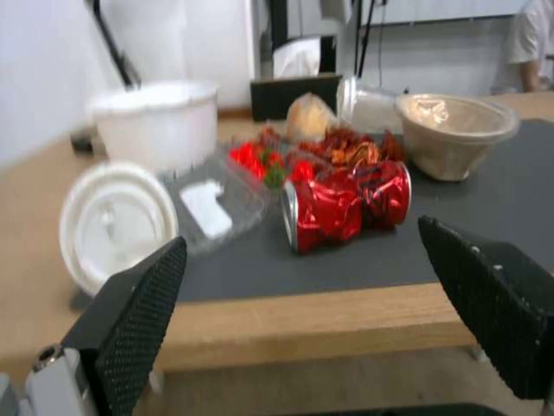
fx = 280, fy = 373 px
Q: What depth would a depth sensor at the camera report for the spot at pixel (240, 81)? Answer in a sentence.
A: From the viewpoint of this photo, the spot at pixel (240, 81) is 0.730 m away.
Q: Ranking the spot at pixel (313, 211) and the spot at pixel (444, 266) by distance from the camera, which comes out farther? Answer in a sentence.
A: Of the spot at pixel (313, 211) and the spot at pixel (444, 266), the camera is farther from the spot at pixel (313, 211).
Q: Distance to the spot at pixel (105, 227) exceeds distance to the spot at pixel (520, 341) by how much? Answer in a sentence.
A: Measured from the camera, the spot at pixel (105, 227) sits behind the spot at pixel (520, 341) by 0.150 m.
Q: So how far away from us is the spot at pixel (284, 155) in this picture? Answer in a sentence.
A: From where the picture was taken, the spot at pixel (284, 155) is about 0.446 m away.
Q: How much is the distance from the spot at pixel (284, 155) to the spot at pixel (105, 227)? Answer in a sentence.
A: In the real scene, the spot at pixel (284, 155) and the spot at pixel (105, 227) are separated by 0.280 m, point to point.
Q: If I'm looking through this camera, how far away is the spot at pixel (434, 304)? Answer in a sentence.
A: In camera coordinates, the spot at pixel (434, 304) has a depth of 0.226 m.
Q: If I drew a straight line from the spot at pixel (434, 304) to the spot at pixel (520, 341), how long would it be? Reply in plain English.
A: Straight-line distance, the spot at pixel (434, 304) to the spot at pixel (520, 341): 0.171 m.
